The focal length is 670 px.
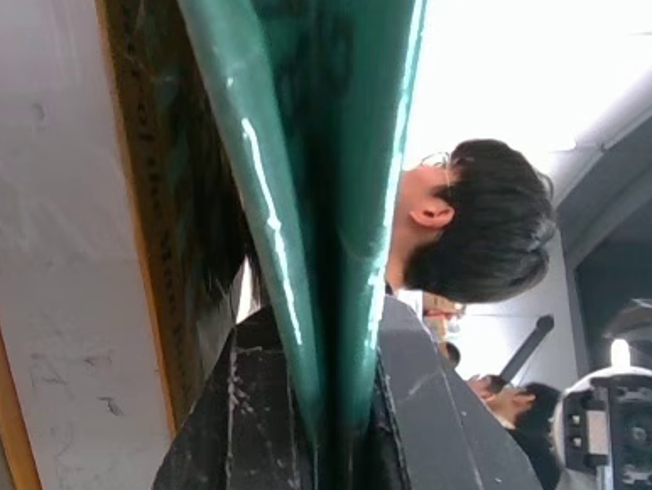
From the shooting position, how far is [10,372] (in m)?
0.102

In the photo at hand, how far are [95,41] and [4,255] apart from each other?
35 millimetres

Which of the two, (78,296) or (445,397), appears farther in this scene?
(78,296)

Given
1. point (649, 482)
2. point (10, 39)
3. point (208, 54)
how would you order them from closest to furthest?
1. point (208, 54)
2. point (10, 39)
3. point (649, 482)

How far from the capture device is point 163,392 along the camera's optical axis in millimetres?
106

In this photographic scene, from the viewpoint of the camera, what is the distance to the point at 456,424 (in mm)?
66

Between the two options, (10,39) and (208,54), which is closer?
(208,54)

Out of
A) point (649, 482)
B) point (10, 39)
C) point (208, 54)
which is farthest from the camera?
point (649, 482)

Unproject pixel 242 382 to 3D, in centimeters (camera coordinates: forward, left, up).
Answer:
(7.0, 0.9, -1.5)

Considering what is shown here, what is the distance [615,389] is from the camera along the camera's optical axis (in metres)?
0.302

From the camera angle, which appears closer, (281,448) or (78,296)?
(281,448)

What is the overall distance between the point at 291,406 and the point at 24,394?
59 millimetres

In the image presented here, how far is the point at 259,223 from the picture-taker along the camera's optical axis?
0.194ft

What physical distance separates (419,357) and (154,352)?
47 mm

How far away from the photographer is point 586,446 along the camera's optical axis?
0.302 metres

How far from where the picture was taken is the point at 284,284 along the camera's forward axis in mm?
61

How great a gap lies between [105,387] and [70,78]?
5.0 cm

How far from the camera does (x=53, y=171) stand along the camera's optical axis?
0.293ft

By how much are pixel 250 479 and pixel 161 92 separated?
0.060 meters

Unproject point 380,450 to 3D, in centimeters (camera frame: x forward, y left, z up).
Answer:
(6.4, -0.5, -2.0)

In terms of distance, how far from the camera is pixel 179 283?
0.110 m

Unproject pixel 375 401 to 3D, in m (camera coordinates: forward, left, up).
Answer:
(0.068, -0.005, -0.016)
